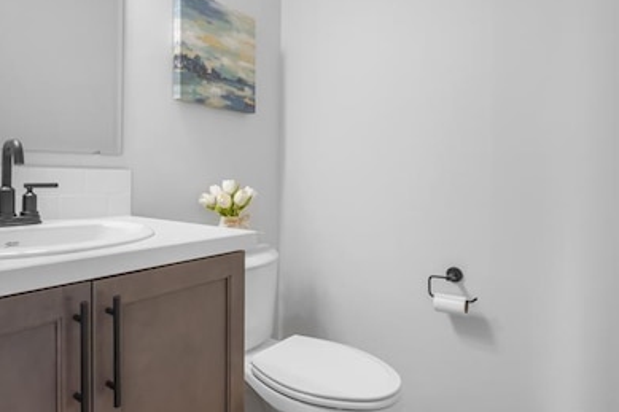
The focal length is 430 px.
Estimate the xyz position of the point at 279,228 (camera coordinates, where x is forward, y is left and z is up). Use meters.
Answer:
(2.03, 0.15, -0.10)

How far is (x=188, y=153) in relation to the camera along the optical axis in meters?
1.55

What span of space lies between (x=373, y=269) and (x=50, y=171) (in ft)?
3.98

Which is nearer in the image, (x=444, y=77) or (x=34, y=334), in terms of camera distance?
(x=34, y=334)

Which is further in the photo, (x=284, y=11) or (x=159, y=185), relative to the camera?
(x=284, y=11)

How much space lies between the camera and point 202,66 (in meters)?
1.52

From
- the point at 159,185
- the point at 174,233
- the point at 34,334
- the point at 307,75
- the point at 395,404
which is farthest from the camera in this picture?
the point at 307,75

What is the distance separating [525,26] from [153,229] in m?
1.30

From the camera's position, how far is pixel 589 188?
4.43 feet

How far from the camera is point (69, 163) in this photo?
1176 mm

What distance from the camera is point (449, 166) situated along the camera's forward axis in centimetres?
156

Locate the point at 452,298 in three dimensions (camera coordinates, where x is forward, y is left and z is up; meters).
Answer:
(1.51, -0.47, -0.30)

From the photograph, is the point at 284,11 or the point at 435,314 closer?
the point at 435,314

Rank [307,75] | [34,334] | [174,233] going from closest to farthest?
[34,334]
[174,233]
[307,75]

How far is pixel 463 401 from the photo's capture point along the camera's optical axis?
5.25ft

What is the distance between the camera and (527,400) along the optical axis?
4.87ft

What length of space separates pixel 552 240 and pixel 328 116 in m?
0.93

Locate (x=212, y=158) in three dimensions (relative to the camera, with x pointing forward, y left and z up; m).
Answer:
(1.64, 0.39, 0.19)

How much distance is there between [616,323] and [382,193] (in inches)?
31.3

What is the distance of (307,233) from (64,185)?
1.06m

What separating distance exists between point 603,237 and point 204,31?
1.45 metres

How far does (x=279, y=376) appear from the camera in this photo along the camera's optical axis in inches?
48.2

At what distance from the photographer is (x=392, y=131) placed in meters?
1.68
